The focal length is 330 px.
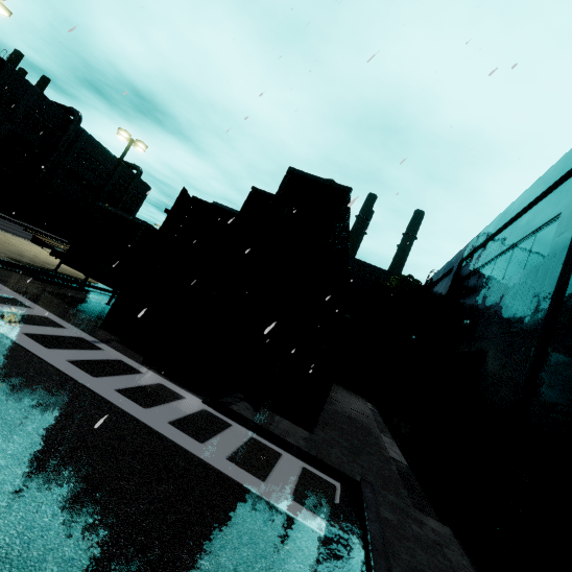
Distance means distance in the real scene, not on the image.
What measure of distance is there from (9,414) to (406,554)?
6.45 m

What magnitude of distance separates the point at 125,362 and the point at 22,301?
13.7 feet

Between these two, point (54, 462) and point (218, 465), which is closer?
point (54, 462)

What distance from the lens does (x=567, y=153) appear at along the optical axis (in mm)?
9784

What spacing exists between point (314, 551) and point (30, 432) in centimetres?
433

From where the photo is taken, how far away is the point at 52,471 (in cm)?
421

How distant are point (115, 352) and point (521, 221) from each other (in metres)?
14.4

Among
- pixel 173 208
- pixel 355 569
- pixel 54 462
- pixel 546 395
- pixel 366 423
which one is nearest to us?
pixel 54 462

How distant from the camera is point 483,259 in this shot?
1477 cm

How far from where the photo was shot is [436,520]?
27.5ft

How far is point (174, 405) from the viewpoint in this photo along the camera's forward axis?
803cm

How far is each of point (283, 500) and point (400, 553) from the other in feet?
6.69

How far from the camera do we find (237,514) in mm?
5098

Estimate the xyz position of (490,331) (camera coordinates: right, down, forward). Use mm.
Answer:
(6615, 1443, 10767)

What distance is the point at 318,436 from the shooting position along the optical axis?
10.2m

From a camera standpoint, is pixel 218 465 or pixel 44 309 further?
pixel 44 309

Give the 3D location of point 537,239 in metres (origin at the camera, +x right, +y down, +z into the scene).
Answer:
(7.96, -1.50, 10.35)

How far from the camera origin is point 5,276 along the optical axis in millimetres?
12637

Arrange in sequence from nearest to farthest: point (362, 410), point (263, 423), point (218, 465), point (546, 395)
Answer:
point (218, 465) → point (546, 395) → point (263, 423) → point (362, 410)

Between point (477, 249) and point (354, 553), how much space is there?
1506 cm

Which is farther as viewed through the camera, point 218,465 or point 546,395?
point 546,395

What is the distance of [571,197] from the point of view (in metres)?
8.41

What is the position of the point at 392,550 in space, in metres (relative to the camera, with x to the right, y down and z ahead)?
(1.74, 4.26, 5.60)
